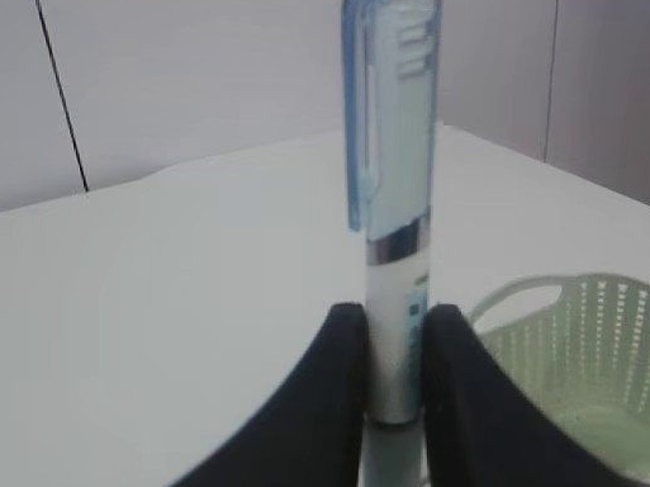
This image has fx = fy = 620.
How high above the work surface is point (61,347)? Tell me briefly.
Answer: Point (61,347) is 0 mm above the work surface.
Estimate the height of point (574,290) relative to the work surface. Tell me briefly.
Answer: Measured up from the work surface, point (574,290) is at 84 mm.
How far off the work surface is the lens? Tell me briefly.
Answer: The lens's height over the work surface is 307 mm.
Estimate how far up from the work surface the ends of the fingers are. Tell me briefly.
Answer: To bring its tips level with the work surface, the hand must descend 228 mm.
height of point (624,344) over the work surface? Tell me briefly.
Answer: Measured up from the work surface, point (624,344) is at 50 mm.
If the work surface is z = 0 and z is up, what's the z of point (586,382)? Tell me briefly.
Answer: Relative to the work surface, the height of point (586,382) is 20 mm.
